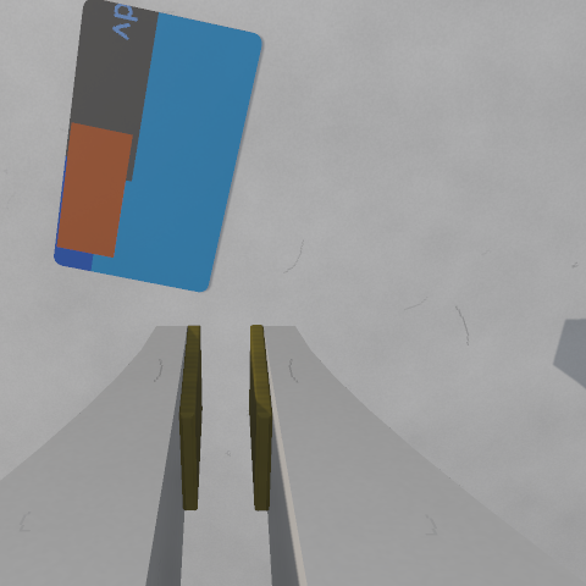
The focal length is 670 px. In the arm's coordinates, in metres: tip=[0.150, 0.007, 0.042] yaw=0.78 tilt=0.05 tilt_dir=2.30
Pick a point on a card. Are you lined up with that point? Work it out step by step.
Card: at (151, 143)
Spot straight below the gripper: (224, 186)
Gap right in the image ≈ -0.022 m
Gap up in the image ≈ 0.015 m
Image right, in the arm's axes = (cos(yaw), sin(yaw)) = (cos(0.78), sin(0.78)) = (0.711, 0.703)
Image up, in the arm's axes = (-sin(yaw), cos(yaw)) = (-0.703, 0.711)
Move = gap right × image right + gap up × image up = -0.022 × (0.711, 0.703) + 0.015 × (-0.703, 0.711) = (-0.026, -0.005) m
Target = tip + move = (0.150, 0.007) + (-0.026, -0.005) = (0.124, 0.002) m
Distance to move = √((-0.026)² + (-0.005)²) = 0.026 m
Lined up (within 0.02 m)? 0.026 ≥ 0.02, so no
